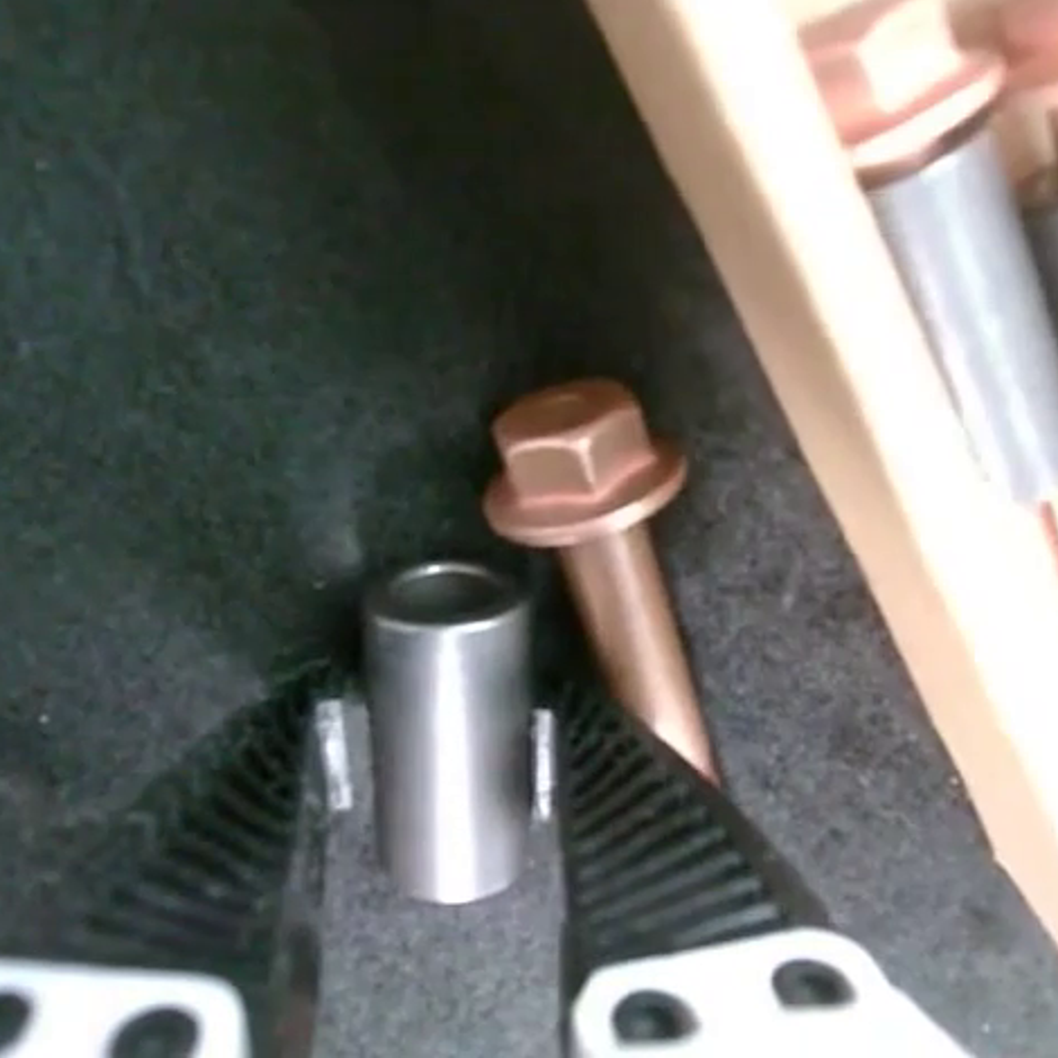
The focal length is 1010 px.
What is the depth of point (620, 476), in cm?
10.6
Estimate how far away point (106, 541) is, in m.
0.113
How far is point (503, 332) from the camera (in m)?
0.106
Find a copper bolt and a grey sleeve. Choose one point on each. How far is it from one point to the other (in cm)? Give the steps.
Copper bolt: pixel (599, 568), depth: about 11.2 cm
Grey sleeve: pixel (444, 653), depth: about 10.4 cm
Difference in the image plane: about 1.9 cm
Depth difference = 11.2 - 10.4 = 0.8 cm
Distance = sqrt(difference in the image plane^2 + depth difference^2) = sqrt(1.9^2 + 0.8^2) = 2.1 cm
